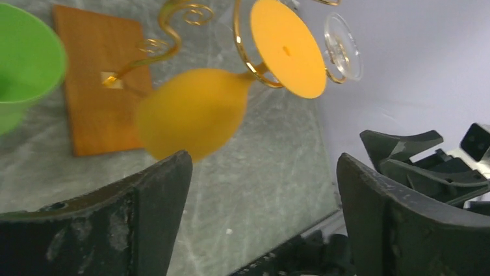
The green cup near x=33, y=57 sits toward which compass direction, west or east, if this photo was taken with the camera level and looking south?
East.
Would pushing the green cup near x=33, y=57 to the left, as seen from the camera, move it toward the orange disc near x=286, y=43?
No.
